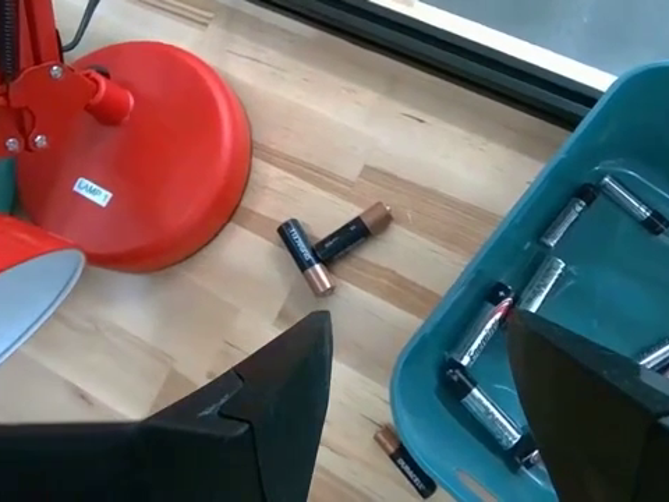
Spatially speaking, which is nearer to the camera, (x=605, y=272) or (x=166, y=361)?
(x=605, y=272)

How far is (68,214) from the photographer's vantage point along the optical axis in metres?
0.289

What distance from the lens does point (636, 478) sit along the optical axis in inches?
2.24

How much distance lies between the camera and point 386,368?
0.864ft

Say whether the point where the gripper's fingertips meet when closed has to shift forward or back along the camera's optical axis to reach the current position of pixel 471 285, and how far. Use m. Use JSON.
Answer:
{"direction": "forward", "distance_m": 0.105}

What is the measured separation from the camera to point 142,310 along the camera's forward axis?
300 mm

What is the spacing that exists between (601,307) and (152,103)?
294mm

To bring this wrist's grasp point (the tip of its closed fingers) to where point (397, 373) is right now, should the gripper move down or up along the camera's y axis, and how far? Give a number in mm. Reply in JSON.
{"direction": "down", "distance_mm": 31}

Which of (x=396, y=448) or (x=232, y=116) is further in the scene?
(x=232, y=116)

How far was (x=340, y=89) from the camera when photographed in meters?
0.298

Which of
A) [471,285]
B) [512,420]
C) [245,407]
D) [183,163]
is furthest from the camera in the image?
[183,163]

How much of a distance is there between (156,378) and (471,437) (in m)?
0.193

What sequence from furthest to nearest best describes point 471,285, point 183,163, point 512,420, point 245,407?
point 183,163, point 512,420, point 471,285, point 245,407

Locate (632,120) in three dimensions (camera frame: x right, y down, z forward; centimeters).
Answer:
(15.4, -6.8, 21.8)

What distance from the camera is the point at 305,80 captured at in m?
0.304

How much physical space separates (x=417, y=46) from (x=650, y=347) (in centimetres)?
22.5

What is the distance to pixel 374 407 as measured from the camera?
0.857 feet

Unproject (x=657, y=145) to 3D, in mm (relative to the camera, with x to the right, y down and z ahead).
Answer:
(176, -58, 229)

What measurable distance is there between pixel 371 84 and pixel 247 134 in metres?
0.086

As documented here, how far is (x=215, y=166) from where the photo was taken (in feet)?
0.911

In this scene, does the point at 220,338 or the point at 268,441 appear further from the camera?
the point at 220,338

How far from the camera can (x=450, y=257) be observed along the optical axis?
10.47 inches

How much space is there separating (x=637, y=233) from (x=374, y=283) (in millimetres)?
157

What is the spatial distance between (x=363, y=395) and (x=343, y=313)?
1.94 inches

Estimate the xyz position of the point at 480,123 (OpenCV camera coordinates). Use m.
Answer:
(0.091, -0.080, 0.275)

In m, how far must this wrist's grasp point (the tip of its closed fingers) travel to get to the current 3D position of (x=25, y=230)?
0.153

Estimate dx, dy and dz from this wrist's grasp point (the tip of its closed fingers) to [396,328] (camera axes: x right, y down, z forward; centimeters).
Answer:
(1.5, 2.7, 15.8)
